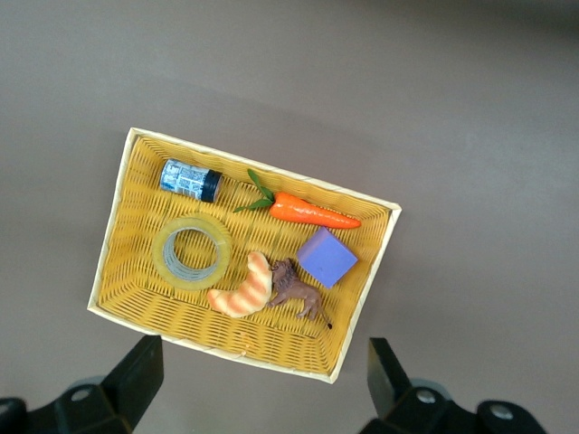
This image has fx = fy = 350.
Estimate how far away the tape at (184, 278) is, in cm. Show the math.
True size ~ 11.1 cm
Edge pixels: (152, 251), (230, 251)
Apparent size = 230 - 152 = 78 px
Depth = focal length * true size / apparent size = 350 * 11.1 / 78 = 49.8 cm
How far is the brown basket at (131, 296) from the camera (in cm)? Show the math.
True size ~ 38.2 cm
Edge pixels: (110, 220), (365, 297)
Apparent size = sqrt((365 - 110)**2 + (297 - 220)**2) = 266 px
Depth = focal length * true size / apparent size = 350 * 38.2 / 266 = 50.3 cm
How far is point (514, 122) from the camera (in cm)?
54.4
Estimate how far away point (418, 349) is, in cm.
59.8
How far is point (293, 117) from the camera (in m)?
0.533
